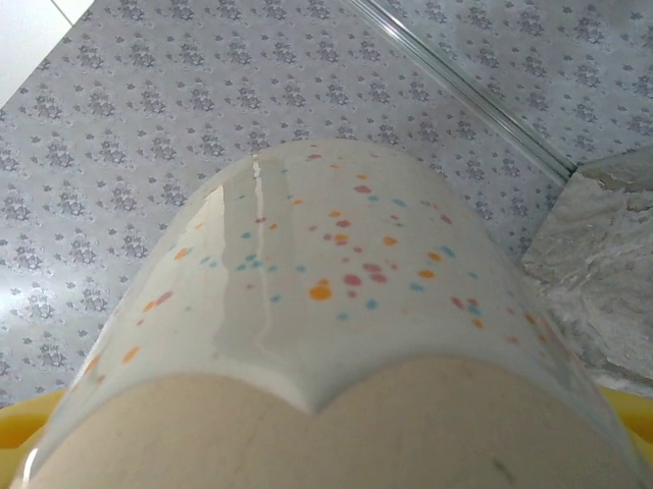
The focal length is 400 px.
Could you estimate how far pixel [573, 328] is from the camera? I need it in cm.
Approximately 57 centimeters
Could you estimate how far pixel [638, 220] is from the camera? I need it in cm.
Approximately 59 centimeters
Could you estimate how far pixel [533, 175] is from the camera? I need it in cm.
Approximately 87 centimeters
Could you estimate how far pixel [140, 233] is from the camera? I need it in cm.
Approximately 71 centimeters
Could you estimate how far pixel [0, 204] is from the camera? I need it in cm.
Approximately 67 centimeters
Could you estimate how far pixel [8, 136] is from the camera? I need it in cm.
Approximately 68 centimeters
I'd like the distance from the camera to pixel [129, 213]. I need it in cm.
Approximately 71 centimeters
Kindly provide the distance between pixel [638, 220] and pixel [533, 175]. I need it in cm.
Approximately 30 centimeters
